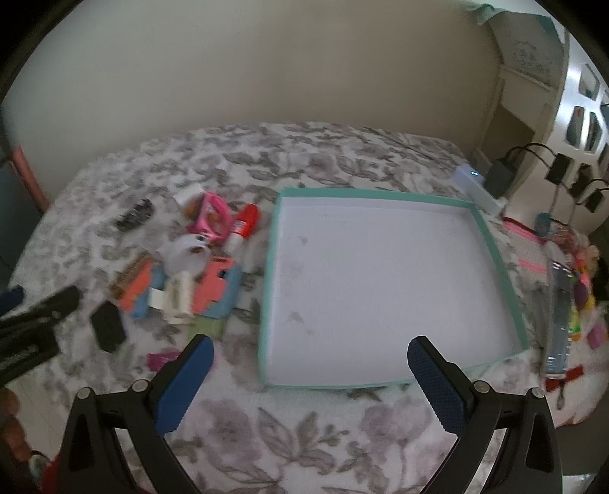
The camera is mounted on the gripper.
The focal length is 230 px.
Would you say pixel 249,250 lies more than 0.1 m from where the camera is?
Yes
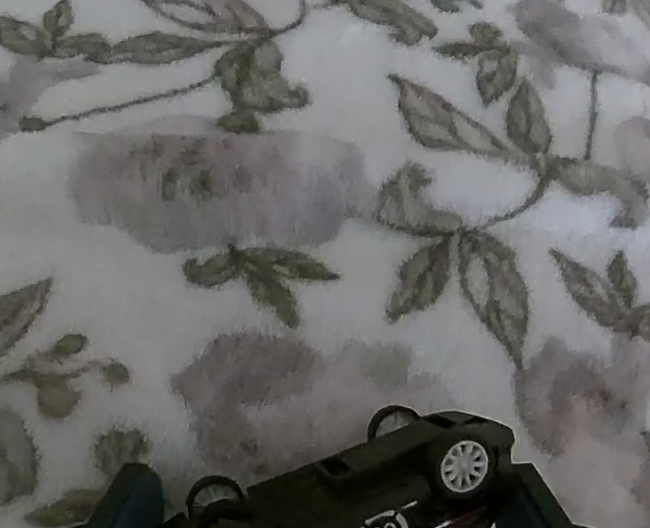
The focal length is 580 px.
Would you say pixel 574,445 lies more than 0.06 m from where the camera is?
Yes
